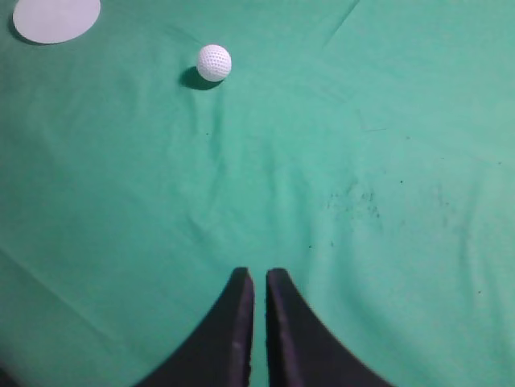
Could you tell me the width of the ball near column 213, row 62? I need it in cm. Leave out the unit.
3.8
Say the depth of the ball near column 213, row 62. I need it in cm. Leave out the unit.
43.4
what depth is the round white plate near column 49, row 22 at
I need it in cm. Leave out the unit.
54.2
